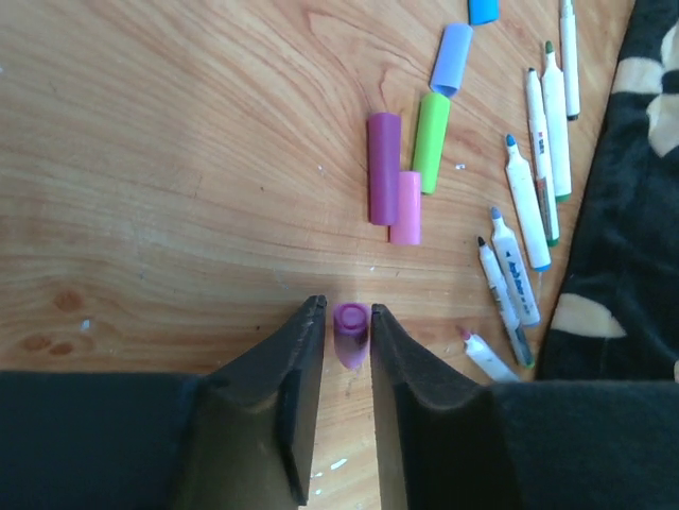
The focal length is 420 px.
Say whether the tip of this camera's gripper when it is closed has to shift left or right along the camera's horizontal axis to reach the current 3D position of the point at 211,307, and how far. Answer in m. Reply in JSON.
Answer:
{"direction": "left", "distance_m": 0.039}

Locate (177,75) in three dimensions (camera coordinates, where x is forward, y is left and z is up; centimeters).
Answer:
(10.7, 4.4, 4.8)

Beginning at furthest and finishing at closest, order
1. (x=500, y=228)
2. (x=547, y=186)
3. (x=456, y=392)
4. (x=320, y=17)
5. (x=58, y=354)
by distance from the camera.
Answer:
(x=547, y=186), (x=500, y=228), (x=320, y=17), (x=58, y=354), (x=456, y=392)

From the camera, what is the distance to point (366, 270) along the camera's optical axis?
0.559 ft

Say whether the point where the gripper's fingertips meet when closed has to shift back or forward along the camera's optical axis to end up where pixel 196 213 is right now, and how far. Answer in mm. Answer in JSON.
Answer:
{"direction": "back", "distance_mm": 34}

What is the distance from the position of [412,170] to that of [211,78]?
0.096m

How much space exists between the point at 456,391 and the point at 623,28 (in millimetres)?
474

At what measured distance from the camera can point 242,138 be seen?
0.122 metres

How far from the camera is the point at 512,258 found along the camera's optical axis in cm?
25.2

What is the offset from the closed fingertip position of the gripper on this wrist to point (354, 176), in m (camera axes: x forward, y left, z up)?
(0.009, -0.004, 0.050)

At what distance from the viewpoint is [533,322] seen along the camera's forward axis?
291 millimetres

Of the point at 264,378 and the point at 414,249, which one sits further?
the point at 414,249

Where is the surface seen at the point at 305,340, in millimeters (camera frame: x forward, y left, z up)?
(109, 11, -21)

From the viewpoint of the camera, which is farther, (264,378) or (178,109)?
(178,109)

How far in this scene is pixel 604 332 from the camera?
0.320 meters

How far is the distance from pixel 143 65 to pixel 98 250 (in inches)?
1.83

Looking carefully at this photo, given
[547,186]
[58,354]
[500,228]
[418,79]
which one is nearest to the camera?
[58,354]

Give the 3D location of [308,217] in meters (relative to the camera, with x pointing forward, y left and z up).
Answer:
(0.144, 0.013, 0.014)

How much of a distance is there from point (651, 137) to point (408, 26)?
12.19 inches

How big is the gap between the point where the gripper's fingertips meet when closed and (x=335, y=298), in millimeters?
11

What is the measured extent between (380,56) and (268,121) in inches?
2.38

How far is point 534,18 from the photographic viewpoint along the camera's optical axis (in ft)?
0.828

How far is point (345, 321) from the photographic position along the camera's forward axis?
0.142 meters

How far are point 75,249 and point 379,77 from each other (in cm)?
12.1

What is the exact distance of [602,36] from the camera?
35.2cm

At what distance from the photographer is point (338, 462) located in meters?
0.174

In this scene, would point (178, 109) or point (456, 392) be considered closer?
point (456, 392)
